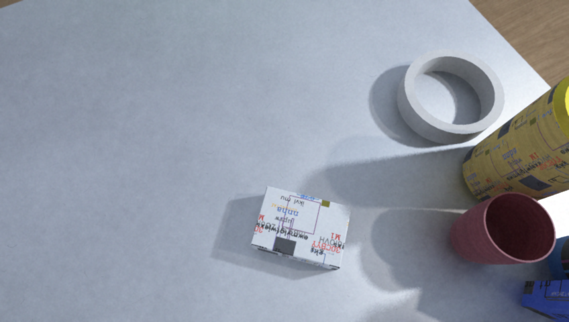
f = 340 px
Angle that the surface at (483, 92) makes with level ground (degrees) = 90
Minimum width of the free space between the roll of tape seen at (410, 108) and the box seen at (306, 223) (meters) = 0.109
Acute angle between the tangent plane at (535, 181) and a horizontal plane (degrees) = 90
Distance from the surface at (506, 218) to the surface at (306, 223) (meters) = 0.166
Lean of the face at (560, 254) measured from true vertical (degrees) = 1
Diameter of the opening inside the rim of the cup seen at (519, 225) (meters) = 0.047
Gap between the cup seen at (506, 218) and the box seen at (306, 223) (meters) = 0.088
